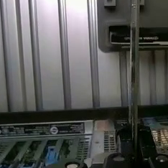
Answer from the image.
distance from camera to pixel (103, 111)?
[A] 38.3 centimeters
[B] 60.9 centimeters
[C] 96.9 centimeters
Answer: A
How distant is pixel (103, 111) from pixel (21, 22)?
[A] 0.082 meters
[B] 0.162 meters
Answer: B
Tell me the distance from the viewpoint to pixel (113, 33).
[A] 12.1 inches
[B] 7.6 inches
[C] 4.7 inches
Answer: A
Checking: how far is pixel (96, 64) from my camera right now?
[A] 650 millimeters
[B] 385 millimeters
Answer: B
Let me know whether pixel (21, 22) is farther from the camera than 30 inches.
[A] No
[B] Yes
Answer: A
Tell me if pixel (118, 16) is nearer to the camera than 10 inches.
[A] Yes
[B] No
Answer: B
